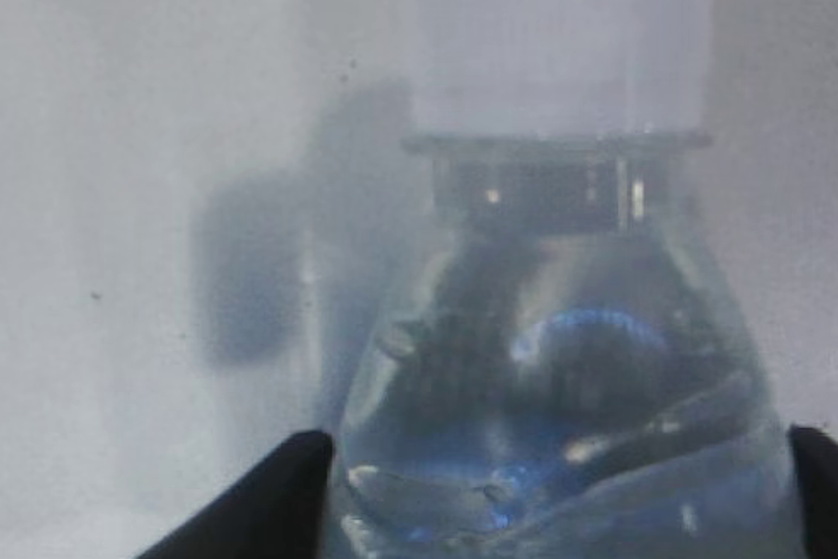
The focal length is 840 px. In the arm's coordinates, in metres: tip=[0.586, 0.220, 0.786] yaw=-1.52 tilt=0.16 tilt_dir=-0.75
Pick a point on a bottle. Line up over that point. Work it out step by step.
Bottle: at (571, 357)
Going straight down, the gripper lands at: (545, 448)
Error right in the image ≈ 0.003 m
Error up in the image ≈ 0.018 m
Image right, in the arm's axes = (cos(yaw), sin(yaw)) = (cos(-1.52), sin(-1.52)) = (0.051, -0.999)
Image up, in the arm's axes = (-sin(yaw), cos(yaw)) = (0.999, 0.051)
Move = error right · image right + error up · image up = 0.003 · (0.051, -0.999) + 0.018 · (0.999, 0.051) = (0.018, -0.002) m
New position = tip + move = (0.586, 0.220) + (0.018, -0.002) = (0.604, 0.218) m
Distance to move = √(0.018² + (-0.002)²) = 0.018 m
Already lined up (within 0.02 m)? 0.018 < 0.02, so yes
